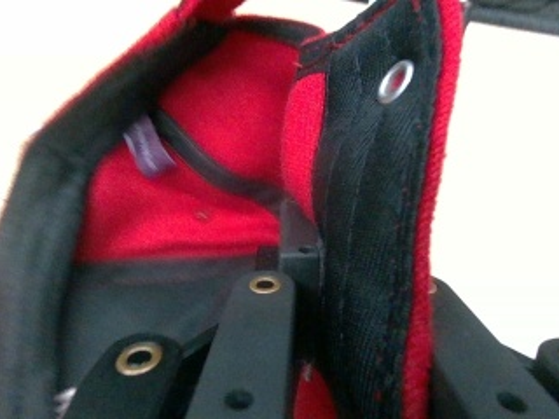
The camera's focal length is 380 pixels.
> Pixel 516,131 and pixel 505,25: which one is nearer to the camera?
Pixel 516,131.
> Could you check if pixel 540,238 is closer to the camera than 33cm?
Yes.
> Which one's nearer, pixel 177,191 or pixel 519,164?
Pixel 177,191.
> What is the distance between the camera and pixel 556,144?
26.5cm.
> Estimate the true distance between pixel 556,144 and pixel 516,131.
2.7cm.
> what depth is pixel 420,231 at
6.5cm.
